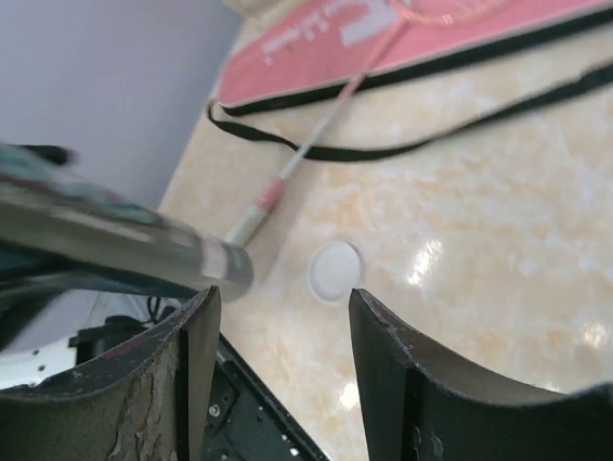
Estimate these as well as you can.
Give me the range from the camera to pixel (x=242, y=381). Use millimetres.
494 millimetres
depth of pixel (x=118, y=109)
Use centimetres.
65.9 centimetres
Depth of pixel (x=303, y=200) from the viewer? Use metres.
0.501 metres
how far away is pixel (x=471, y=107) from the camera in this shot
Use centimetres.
39.3 centimetres
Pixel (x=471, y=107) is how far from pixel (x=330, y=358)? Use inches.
10.8 inches
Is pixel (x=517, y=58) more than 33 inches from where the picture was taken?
nope
